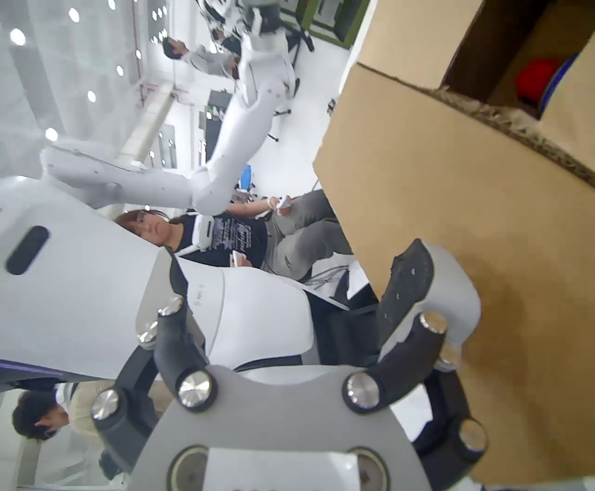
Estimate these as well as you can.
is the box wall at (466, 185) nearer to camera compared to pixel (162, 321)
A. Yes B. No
B
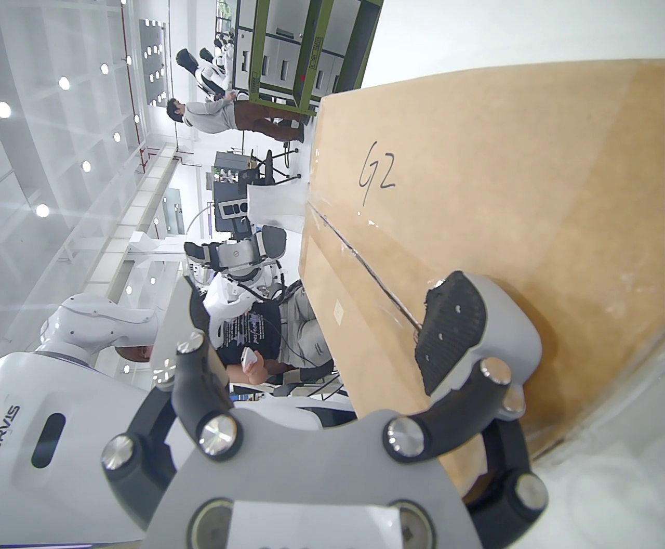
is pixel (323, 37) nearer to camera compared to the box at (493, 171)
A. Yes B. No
B
